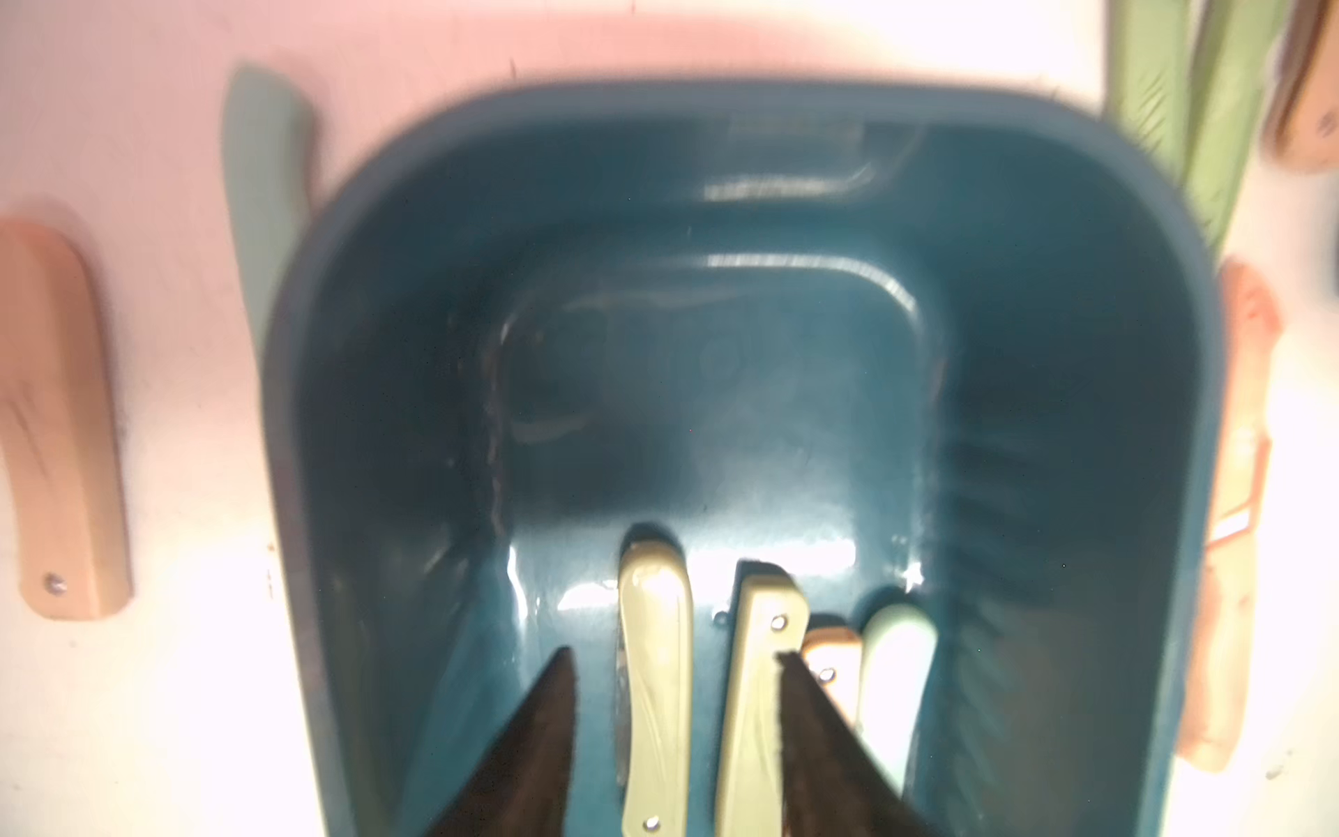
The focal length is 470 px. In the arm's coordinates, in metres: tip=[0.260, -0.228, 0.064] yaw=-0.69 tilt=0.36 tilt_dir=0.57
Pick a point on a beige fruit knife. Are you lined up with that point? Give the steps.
Beige fruit knife: at (769, 608)
Where the gripper would land: (655, 577)
Error right in the picture ≈ 0.034 m
Error up in the picture ≈ -0.012 m
Picture right, in the arm's axes = (cos(yaw), sin(yaw)) = (cos(-0.69), sin(-0.69)) = (0.771, -0.637)
Picture up, in the arm's axes = (-sin(yaw), cos(yaw)) = (0.637, 0.771)
Move = error right * picture right + error up * picture up = 0.034 * (0.771, -0.637) + (-0.012) * (0.637, 0.771) = (0.019, -0.031) m
Goal = tip + move = (0.260, -0.228) + (0.019, -0.031) = (0.279, -0.259) m
Length of the move = sqrt(0.019^2 + (-0.031)^2) = 0.036 m
Lined up (within 0.02 m)? 0.036 >= 0.02, so no
